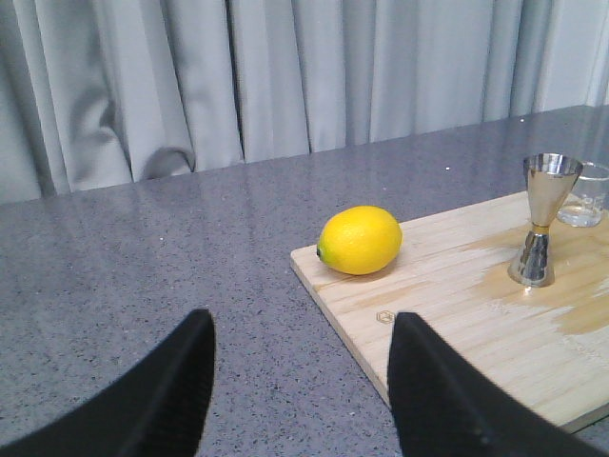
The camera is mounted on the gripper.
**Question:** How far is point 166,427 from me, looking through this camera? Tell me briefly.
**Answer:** 7.8 cm from the camera.

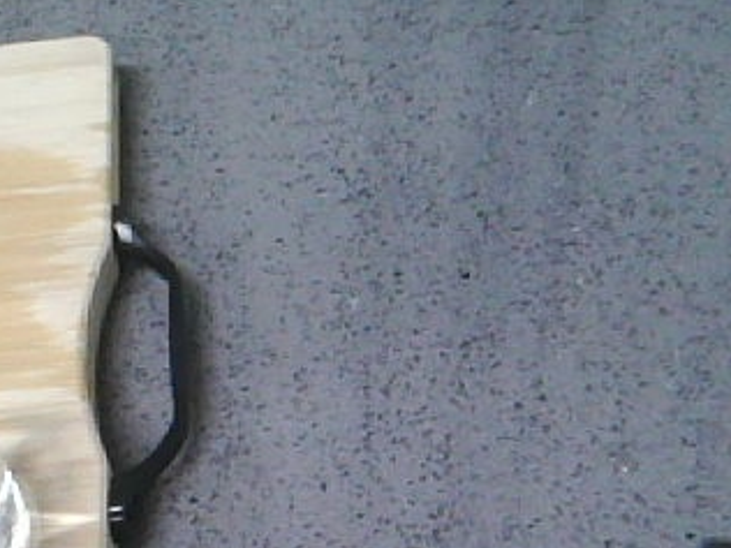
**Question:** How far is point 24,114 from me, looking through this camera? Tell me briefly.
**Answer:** 37.4 cm from the camera.

